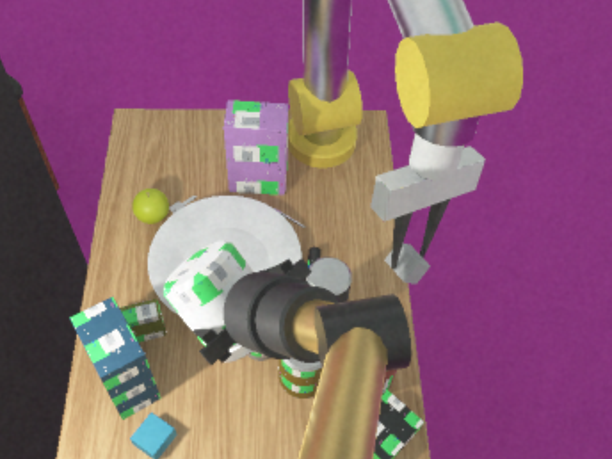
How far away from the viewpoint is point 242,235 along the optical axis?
3.974 ft

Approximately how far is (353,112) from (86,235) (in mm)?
1345

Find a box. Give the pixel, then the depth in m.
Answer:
[257, 146], 1.159 m

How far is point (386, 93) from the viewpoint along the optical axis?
8.830ft

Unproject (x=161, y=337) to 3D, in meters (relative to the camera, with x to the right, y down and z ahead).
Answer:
(-0.225, 0.167, 1.106)

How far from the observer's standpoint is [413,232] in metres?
2.341

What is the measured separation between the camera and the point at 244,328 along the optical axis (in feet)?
2.035

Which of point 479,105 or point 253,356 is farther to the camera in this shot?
point 253,356

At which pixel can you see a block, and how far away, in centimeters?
(153,436), 98.9 centimeters

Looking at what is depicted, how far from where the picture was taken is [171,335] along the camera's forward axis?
1.109 m

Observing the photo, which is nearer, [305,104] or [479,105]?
[479,105]

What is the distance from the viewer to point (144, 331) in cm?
107.8

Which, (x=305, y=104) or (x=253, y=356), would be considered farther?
(x=305, y=104)

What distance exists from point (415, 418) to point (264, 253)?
368 mm

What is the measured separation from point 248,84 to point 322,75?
62.17 inches

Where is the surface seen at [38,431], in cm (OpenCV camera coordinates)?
(-55.0, 41.5, 147.1)

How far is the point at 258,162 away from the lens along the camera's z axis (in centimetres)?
119.3

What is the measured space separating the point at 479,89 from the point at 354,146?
585 mm

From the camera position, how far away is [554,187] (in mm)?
2466
